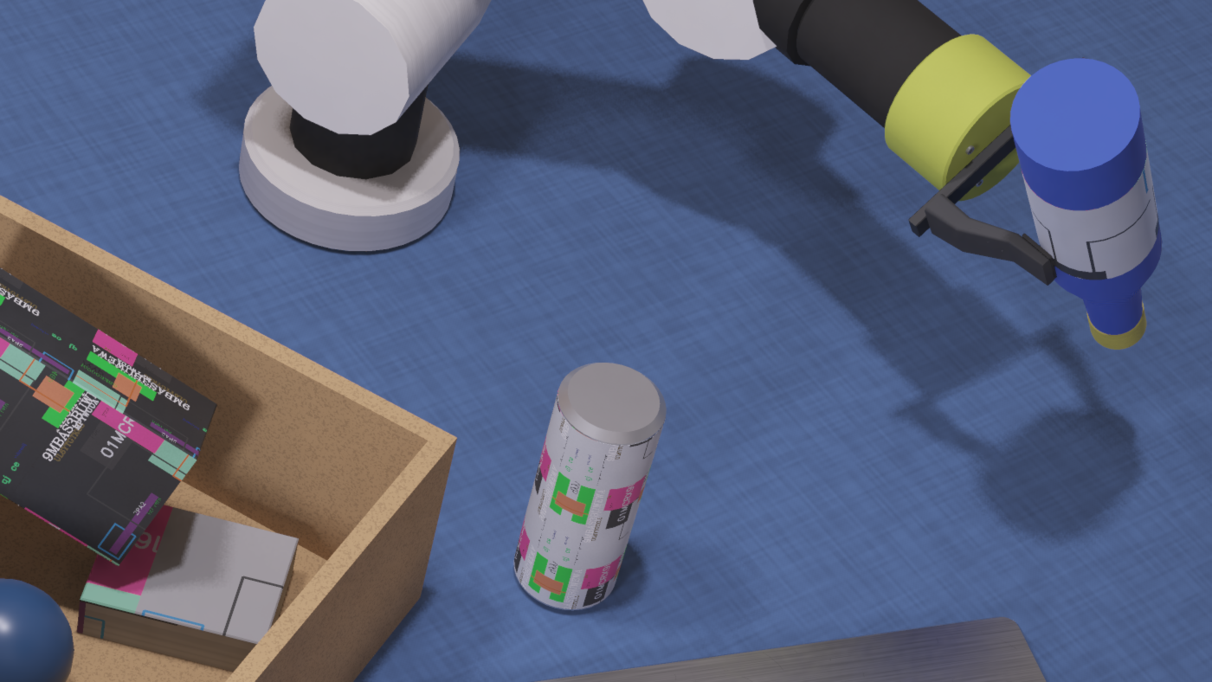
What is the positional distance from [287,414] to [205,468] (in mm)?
78

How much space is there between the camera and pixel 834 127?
1.78m

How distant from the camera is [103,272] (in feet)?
4.65

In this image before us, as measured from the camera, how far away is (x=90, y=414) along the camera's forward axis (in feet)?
4.43

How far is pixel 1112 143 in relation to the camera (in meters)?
1.35

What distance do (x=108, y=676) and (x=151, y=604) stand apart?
0.04 meters

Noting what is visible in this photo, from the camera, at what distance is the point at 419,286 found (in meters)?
1.62

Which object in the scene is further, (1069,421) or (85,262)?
(1069,421)

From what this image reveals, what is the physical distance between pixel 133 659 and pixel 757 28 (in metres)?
0.47

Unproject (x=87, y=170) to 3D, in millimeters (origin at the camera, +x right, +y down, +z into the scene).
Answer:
(-289, -95, 1634)

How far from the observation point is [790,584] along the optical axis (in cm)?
152.0

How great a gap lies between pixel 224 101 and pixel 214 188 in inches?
2.91

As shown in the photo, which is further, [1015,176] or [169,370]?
[1015,176]

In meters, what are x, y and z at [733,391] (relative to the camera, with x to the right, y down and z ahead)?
(0.070, 0.028, 1.610)

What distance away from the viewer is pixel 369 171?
1617 mm

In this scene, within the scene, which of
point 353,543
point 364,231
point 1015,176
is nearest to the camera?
point 353,543

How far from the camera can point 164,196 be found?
163.2 cm
